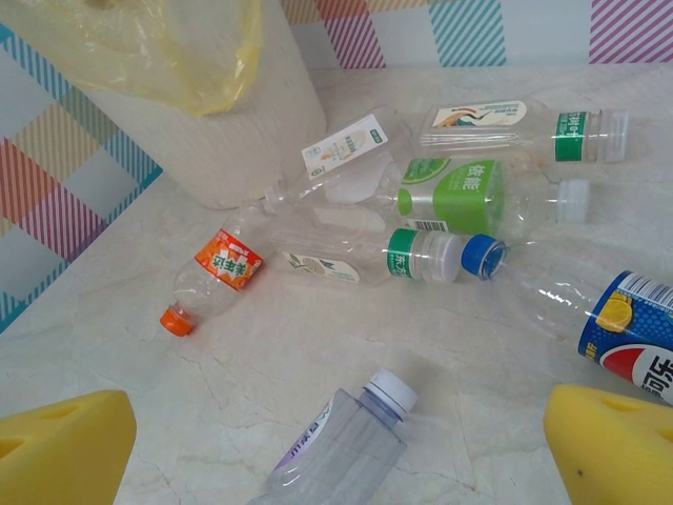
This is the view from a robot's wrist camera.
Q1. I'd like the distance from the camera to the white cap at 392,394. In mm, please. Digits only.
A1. 259

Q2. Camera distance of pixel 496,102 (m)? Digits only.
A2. 0.360

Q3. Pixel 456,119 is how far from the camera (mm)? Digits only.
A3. 366

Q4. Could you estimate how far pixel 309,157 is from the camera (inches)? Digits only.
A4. 17.4

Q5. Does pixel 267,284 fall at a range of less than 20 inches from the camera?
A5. Yes.

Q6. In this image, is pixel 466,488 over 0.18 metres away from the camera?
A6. Yes.

